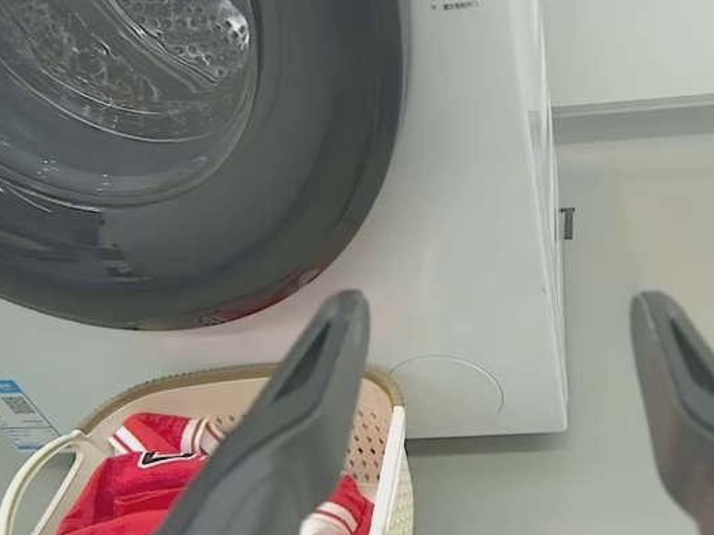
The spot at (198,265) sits 51.0cm from the camera.
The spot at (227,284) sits 50.7cm from the camera.
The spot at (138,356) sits 63.4cm from the camera.
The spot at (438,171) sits 46.3cm from the camera.
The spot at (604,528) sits 53.6cm from the camera.
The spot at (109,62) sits 51.7cm from the camera.
